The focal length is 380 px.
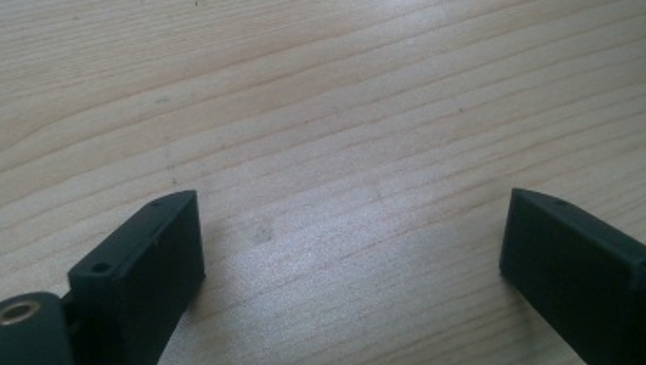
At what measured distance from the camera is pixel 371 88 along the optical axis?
130mm

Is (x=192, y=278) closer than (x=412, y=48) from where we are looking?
Yes

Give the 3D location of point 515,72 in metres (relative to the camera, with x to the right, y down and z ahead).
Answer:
(0.068, -0.039, 0.135)

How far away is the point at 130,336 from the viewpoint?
0.061 metres

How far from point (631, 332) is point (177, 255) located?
83 millimetres

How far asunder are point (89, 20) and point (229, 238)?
3.94 inches

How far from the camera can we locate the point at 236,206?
111mm

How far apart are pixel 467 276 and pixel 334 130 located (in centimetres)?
5.9

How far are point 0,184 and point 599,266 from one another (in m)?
0.153

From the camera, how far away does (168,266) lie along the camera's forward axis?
0.074 metres

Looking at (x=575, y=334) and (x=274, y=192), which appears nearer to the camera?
(x=575, y=334)

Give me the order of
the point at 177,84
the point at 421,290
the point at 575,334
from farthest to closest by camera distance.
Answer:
the point at 177,84, the point at 421,290, the point at 575,334

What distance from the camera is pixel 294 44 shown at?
0.445 feet

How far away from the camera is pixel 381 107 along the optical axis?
127mm

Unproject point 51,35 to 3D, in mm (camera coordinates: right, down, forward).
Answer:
(-97, -53, 133)

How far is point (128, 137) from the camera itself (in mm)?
119

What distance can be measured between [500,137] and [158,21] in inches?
4.98

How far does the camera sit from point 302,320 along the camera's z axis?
100mm

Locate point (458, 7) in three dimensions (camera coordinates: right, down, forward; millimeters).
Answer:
(51, -66, 146)

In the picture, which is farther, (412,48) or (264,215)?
(412,48)

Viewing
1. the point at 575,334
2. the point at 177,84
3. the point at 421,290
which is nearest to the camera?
the point at 575,334

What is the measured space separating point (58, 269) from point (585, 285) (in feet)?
0.413

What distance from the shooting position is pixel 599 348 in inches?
2.67
